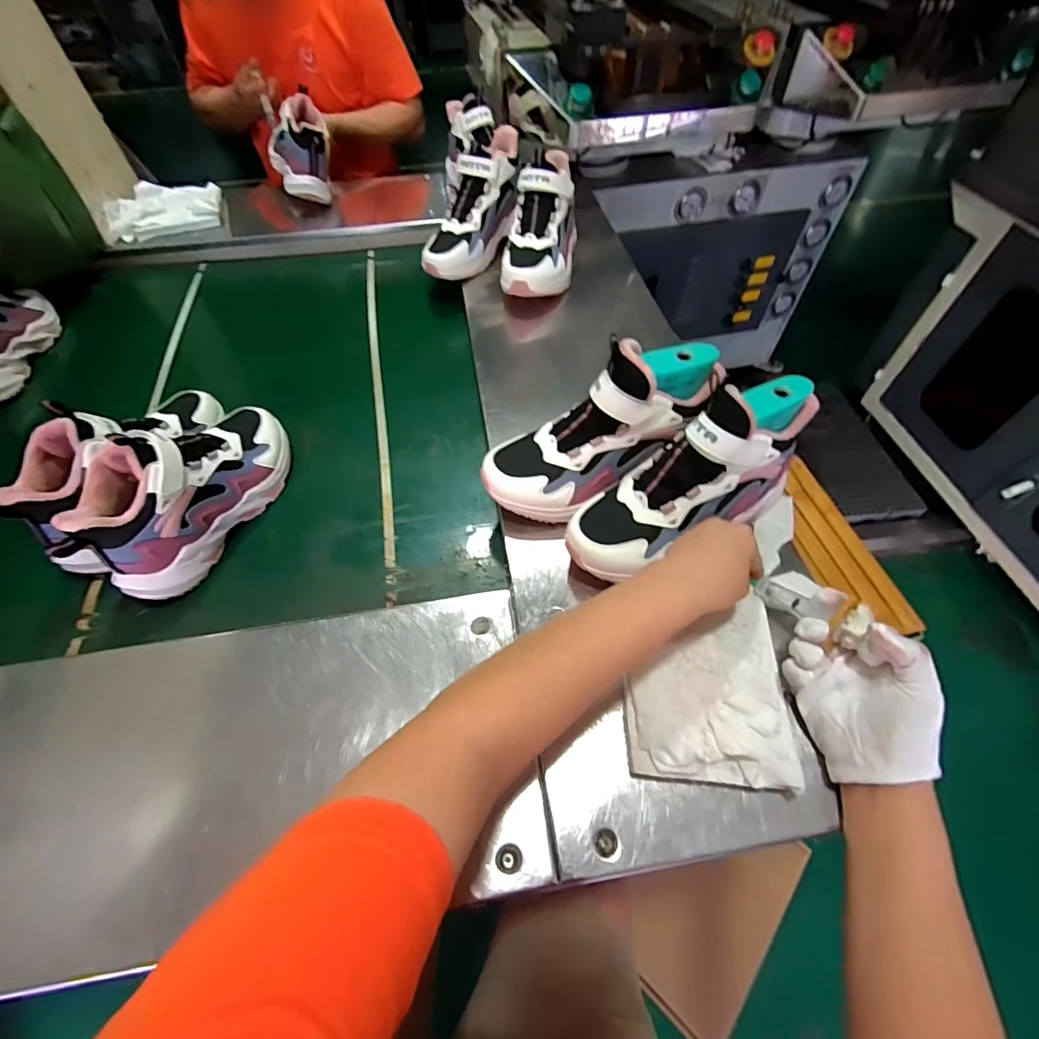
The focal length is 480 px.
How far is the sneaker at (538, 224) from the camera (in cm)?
72.8
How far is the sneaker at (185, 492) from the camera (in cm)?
51.2
